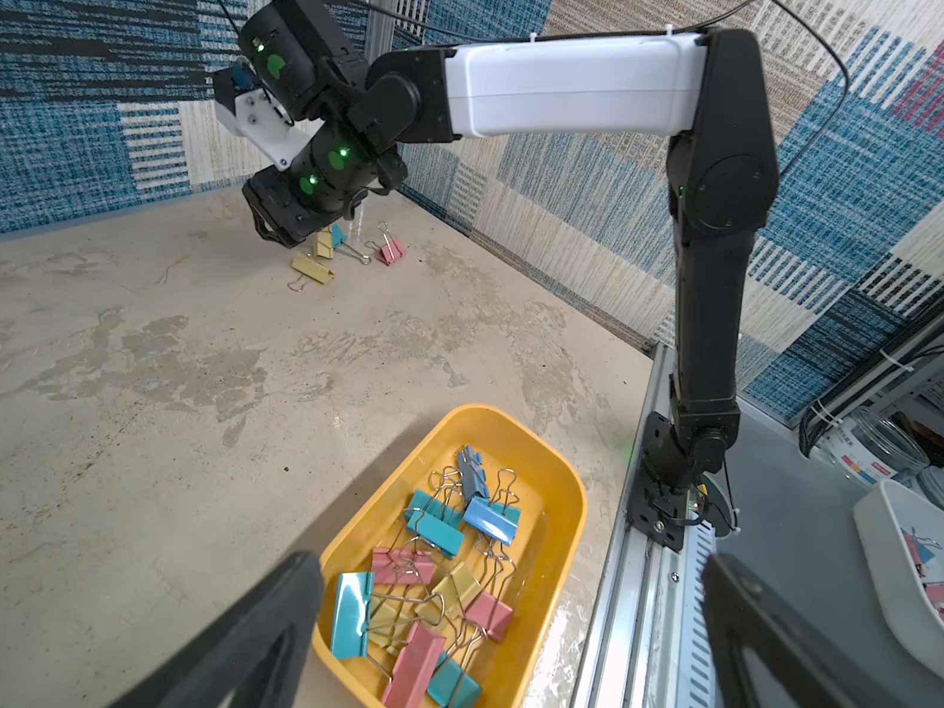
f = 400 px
- how far ahead along the gripper direction is the teal clip at 353,589
- 124 millimeters.
- In the wrist cam view, is the teal clip at 353,589 up or down from where the gripper points, and by how much?
- 196 millimeters down.
- For the teal clip at 353,589, what's the left/right correction for the gripper?
- 119 millimeters left.
- How much lateral travel brings the tool tip in line with the pink clip at 393,565?
- 100 millimeters left.
- How far in front of the end effector tip, along its axis, is the pink clip at 393,565?
- 153 millimeters.
